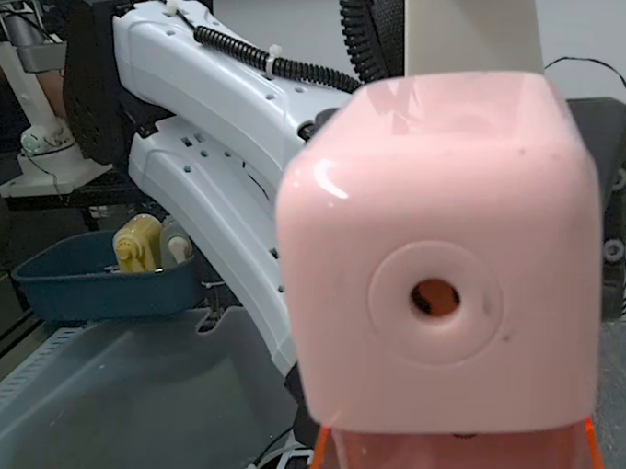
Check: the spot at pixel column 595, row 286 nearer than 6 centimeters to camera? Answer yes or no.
No
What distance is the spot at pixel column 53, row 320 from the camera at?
About 88.5 centimeters
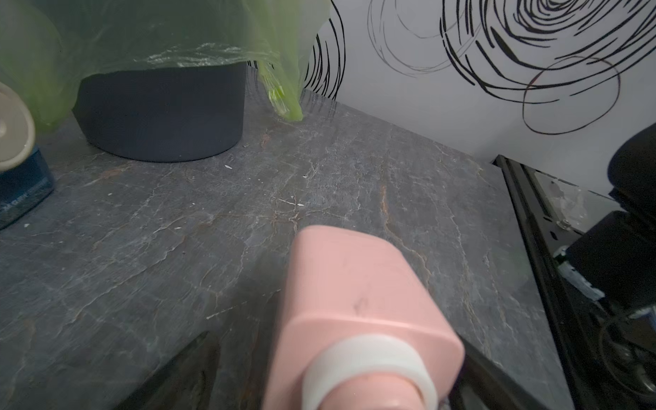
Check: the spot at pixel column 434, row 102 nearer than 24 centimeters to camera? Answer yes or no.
No
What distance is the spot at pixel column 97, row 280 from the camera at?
About 13.9 centimeters
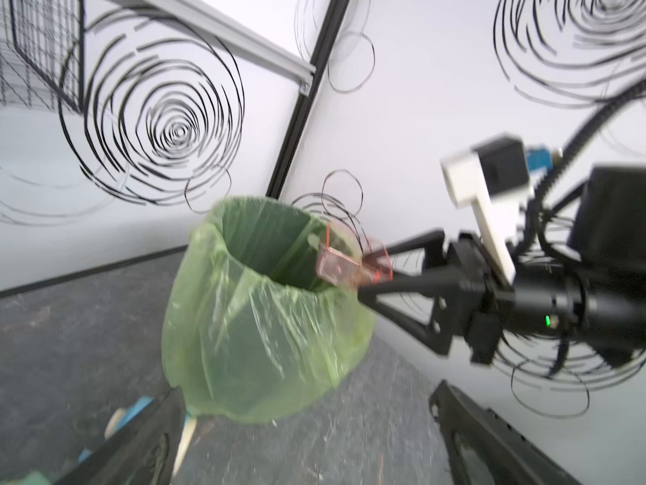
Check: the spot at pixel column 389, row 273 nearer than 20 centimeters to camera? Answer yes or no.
No
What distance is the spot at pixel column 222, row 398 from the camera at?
About 24.6 centimeters
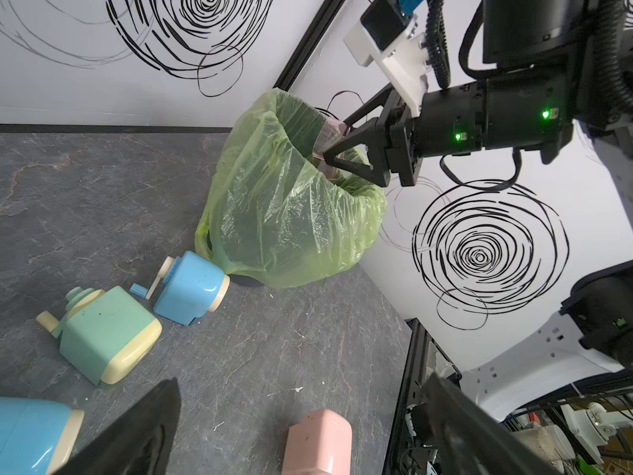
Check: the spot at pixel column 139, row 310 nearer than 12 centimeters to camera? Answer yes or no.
No
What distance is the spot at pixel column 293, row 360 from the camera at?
About 43.5 centimeters
